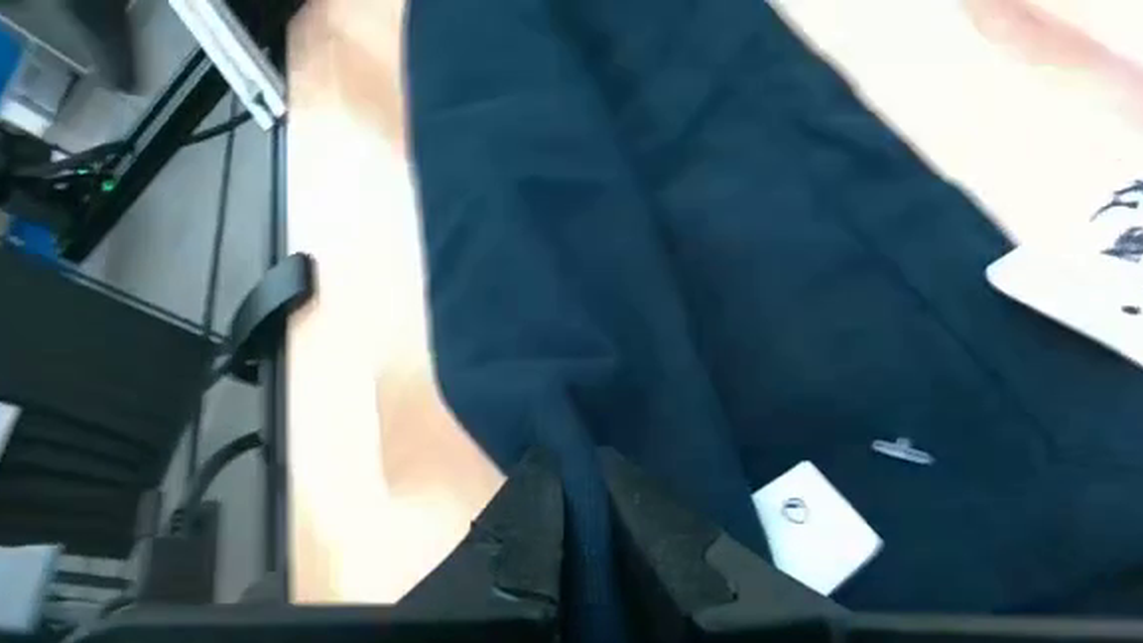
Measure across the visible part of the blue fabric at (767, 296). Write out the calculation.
Actual span ≈ 10.5 cm
Edge pixels: (437, 353), (992, 258)
Apparent span = √((992 - 437)² + (353 - 258)²) = 563 px
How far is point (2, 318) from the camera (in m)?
1.558
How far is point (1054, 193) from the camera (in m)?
0.109
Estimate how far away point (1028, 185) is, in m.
0.112
